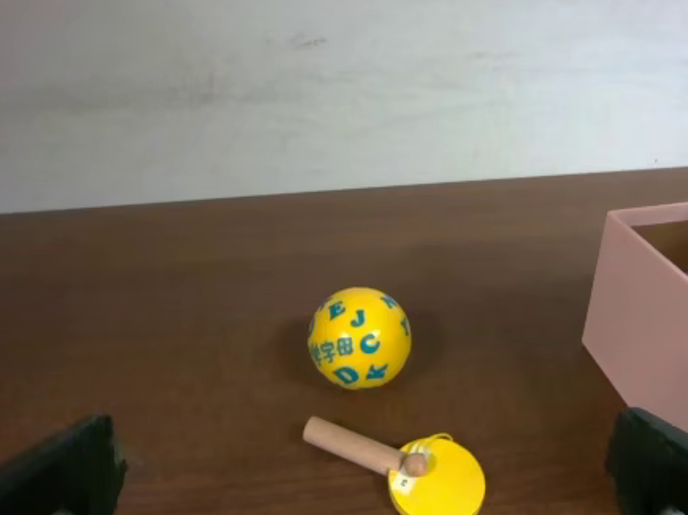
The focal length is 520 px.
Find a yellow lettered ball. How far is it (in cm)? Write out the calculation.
Location: (359, 339)
Edge pixels: (359, 287), (359, 389)
Size in pixels = 389 − 287 = 102 px
Physical size ≈ 6.4 cm
Distance = focal length × physical size / size in pixels = 520 × 6.4 / 102 = 32.6 cm
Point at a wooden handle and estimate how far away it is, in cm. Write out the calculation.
Location: (327, 436)
Edge pixels: (304, 427), (400, 466)
Size in pixels = √((400 − 304)² + (466 − 427)²) = 104 px
Physical size ≈ 5.8 cm
Distance = focal length × physical size / size in pixels = 520 × 5.8 / 104 = 29.0 cm
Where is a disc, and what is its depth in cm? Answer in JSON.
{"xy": [439, 498], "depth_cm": 25.6}
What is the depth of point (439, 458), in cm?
27.4
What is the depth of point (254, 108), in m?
0.568
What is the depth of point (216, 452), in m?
0.299
